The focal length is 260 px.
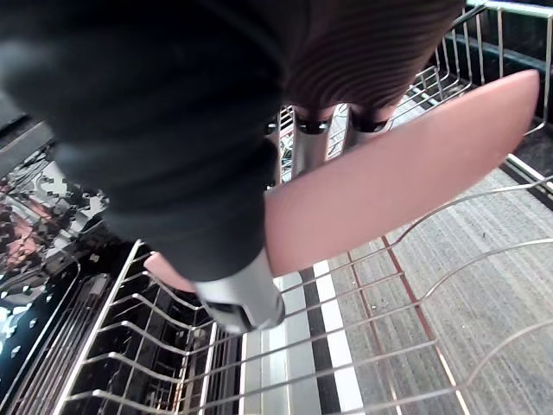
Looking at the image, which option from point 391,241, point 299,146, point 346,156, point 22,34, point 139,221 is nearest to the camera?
point 22,34

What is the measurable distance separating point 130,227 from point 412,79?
89 millimetres

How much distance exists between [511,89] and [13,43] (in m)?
0.118

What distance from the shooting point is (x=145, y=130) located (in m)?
0.045

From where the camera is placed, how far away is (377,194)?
0.280ft

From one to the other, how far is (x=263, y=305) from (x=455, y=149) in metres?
0.077

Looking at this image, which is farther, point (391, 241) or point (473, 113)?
point (391, 241)

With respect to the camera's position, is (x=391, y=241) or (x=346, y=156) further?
(x=391, y=241)

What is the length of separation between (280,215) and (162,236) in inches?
1.44

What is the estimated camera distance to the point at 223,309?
3.21 inches

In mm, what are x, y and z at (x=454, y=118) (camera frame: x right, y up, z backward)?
(54, 29, -77)

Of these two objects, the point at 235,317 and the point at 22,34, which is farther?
the point at 235,317

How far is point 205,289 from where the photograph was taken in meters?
0.075

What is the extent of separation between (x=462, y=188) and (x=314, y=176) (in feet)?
0.180

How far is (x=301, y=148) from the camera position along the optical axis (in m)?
0.126

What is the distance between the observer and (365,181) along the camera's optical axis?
83mm

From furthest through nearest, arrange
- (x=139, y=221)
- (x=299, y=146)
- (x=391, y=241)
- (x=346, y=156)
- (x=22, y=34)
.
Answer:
(x=391, y=241) > (x=299, y=146) > (x=346, y=156) > (x=139, y=221) > (x=22, y=34)

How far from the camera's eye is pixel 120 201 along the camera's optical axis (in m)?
0.055

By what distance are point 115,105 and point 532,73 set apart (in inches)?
4.53

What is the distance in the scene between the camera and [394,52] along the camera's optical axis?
0.065 m

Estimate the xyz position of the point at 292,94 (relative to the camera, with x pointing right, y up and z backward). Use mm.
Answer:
(6, 37, -78)

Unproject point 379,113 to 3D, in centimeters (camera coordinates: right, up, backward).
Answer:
(3.8, 3.7, -9.3)

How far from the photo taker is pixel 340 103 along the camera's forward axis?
0.086m
